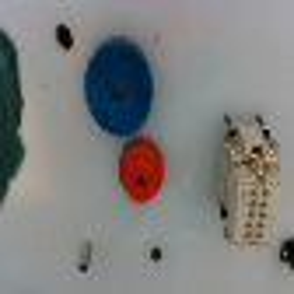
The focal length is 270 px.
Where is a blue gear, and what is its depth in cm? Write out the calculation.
Pixel: (117, 85)
Edge pixels: (85, 87), (152, 87)
Size in the image = 152 − 85 = 67 px
Actual size ≈ 6.5 cm
Depth = focal length × actual size ÷ size in the image = 270 × 6.5 ÷ 67 = 26.2 cm
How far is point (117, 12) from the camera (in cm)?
25.2
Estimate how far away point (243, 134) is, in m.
0.247
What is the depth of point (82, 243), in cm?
34.4
